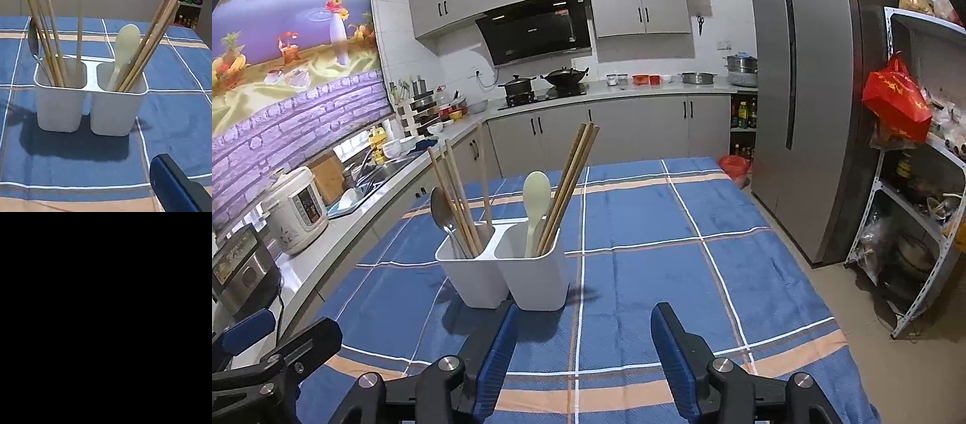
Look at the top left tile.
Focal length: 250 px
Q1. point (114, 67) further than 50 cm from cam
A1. No

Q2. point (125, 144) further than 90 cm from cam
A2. No

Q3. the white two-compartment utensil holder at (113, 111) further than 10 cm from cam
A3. Yes

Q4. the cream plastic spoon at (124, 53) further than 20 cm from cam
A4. Yes

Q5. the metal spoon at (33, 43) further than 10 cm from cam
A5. Yes

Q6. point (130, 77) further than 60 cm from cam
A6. No

